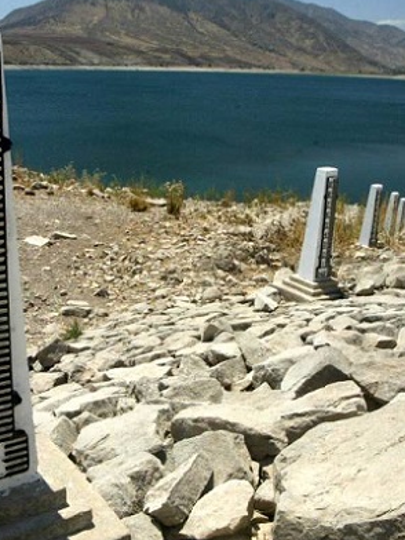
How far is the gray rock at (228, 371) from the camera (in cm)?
508.6
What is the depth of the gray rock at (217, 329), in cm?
638.9
